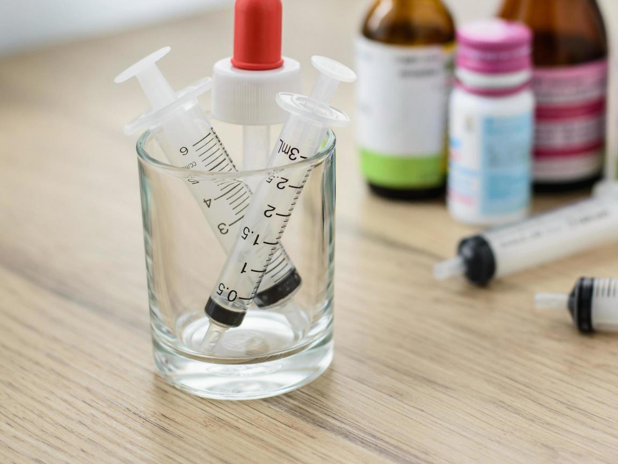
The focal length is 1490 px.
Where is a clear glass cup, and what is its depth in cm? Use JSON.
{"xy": [198, 265], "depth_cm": 39.6}
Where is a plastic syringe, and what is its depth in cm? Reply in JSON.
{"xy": [275, 199], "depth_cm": 38.1}
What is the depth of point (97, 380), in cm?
40.5
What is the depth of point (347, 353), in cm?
42.1
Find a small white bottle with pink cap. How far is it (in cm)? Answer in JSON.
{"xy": [491, 123], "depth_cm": 48.8}
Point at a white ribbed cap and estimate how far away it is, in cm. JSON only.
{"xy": [252, 93], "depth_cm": 38.0}
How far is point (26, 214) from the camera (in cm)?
51.0
